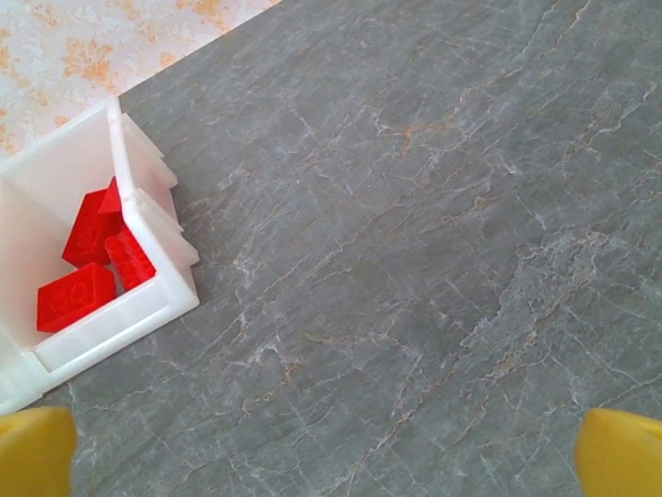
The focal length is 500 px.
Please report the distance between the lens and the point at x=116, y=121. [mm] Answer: 354 millimetres
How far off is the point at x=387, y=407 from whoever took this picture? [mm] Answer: 260 millimetres
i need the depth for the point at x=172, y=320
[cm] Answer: 34.3 centimetres
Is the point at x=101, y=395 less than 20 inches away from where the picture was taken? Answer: yes
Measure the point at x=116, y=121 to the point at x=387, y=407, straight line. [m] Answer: 0.270 metres
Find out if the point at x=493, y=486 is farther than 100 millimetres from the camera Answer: yes
